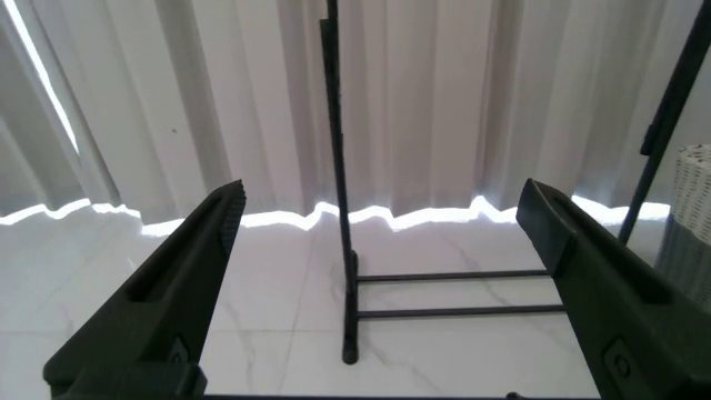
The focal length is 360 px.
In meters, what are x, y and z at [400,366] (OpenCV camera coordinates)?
(0.121, 0.397, 0.878)

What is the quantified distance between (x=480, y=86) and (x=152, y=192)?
128.1cm

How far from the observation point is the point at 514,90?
1181 millimetres

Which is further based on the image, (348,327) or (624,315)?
(348,327)

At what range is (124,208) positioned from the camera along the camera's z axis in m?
1.510

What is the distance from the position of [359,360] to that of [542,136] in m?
0.979

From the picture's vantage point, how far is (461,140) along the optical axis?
1.288 metres

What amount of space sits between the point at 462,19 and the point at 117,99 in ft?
3.898

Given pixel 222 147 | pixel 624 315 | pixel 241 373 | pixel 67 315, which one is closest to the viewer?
pixel 624 315

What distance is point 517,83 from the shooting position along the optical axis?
1.173 metres

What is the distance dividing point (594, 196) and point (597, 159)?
15.3 centimetres

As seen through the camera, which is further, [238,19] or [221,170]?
[221,170]

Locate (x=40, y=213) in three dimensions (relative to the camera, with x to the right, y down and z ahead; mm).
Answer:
(-1313, 46, 1525)

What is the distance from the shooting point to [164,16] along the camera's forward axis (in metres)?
1.127

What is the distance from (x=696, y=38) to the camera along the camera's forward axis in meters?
0.687

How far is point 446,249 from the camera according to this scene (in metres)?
1.241

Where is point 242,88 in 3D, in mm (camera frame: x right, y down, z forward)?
(-367, -390, 1229)

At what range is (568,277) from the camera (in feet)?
0.590

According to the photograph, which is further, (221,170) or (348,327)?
(221,170)

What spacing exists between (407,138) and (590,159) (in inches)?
27.09

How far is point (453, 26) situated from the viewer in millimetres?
1106

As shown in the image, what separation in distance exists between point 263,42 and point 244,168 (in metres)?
0.463

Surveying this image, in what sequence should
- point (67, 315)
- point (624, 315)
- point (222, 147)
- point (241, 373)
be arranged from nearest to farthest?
point (624, 315) → point (241, 373) → point (67, 315) → point (222, 147)
